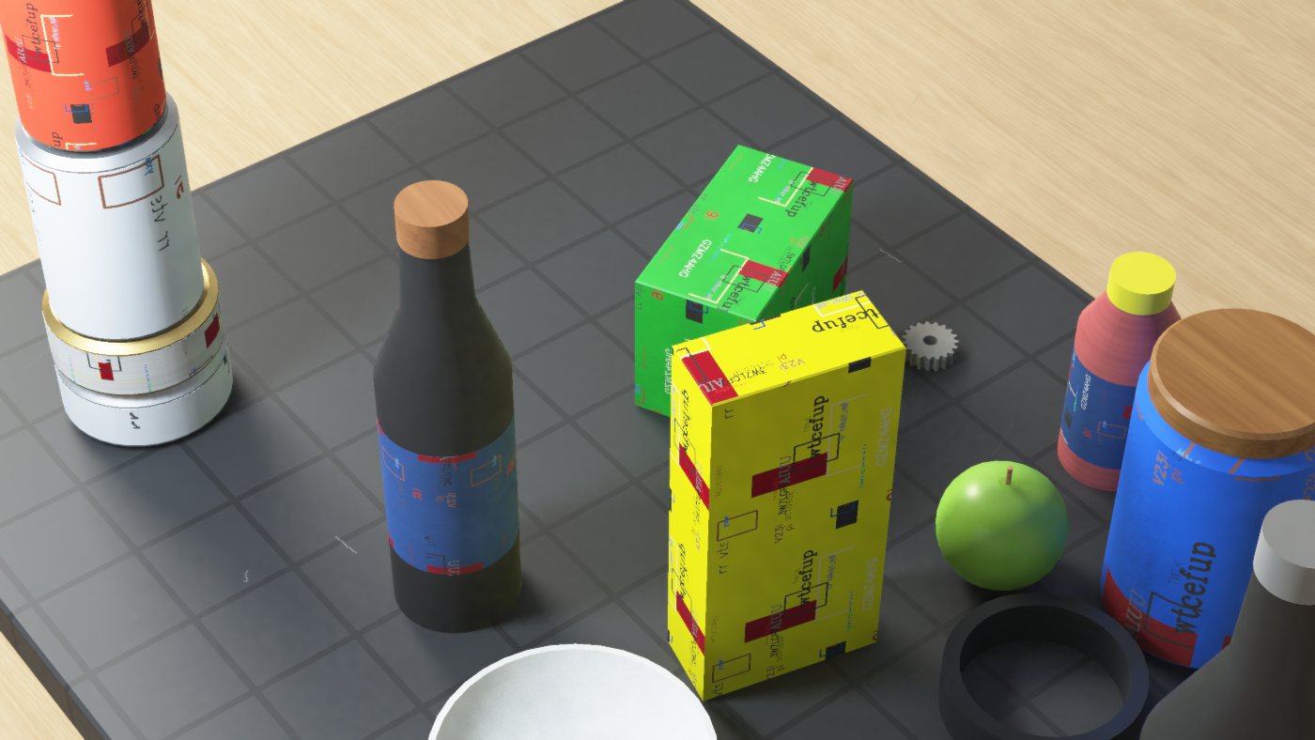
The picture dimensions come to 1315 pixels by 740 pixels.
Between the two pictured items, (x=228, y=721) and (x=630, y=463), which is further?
(x=630, y=463)

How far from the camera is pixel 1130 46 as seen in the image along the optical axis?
9.015 ft

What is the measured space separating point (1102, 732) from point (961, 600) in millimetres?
112

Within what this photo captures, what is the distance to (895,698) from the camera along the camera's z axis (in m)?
1.133

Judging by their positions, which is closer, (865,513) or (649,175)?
(865,513)

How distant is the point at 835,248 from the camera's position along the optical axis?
4.198 ft

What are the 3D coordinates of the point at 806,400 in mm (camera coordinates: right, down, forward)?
(61, 12, 1026)

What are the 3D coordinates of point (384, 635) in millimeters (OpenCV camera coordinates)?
(-126, 122, 1158)

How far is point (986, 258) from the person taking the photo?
4.447ft

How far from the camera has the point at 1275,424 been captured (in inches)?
41.25

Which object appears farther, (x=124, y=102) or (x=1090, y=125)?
(x=1090, y=125)

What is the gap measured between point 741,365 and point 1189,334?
20.8cm

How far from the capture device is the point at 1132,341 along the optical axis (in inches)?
46.04

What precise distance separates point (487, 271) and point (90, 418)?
23.0cm

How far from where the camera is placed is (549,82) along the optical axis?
1.469 metres

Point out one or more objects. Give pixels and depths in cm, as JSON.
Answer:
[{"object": "gear", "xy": [930, 346], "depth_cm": 129.2}, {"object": "can", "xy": [116, 232], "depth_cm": 114.9}]

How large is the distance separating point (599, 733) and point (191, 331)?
286 mm

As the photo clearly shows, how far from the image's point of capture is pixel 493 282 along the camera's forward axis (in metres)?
1.339
